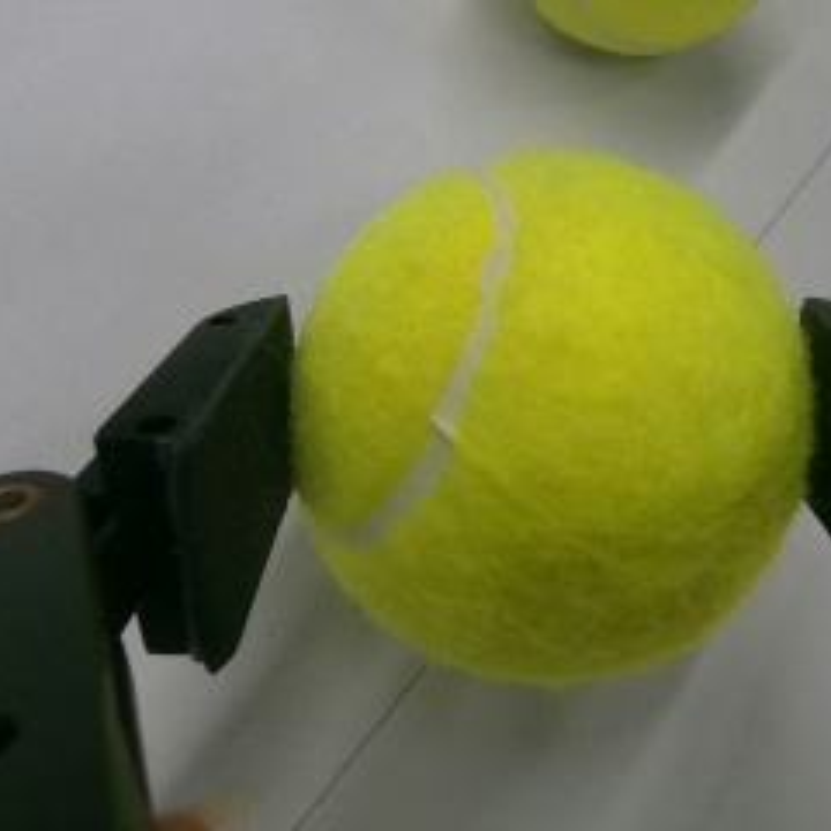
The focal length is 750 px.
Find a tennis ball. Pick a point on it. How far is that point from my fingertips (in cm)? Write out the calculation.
Where the fingertips would meet: pixel (528, 383), depth ≈ 10.8 cm
Tennis ball: pixel (552, 375), depth ≈ 7.8 cm
Forward = object depth − fingertip depth = 7.8 − 10.8 = -3.0 cm
Right of the fingertips ≈ 0.1 cm
Down from the fingertips ≈ 0.0 cm
Total distance = √(forward² + right² + down²) = √((-3.0)² + 0.1² + 0.0²) = 3.0 cm
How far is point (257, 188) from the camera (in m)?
0.145
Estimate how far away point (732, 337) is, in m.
0.085
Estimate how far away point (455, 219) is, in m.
0.089
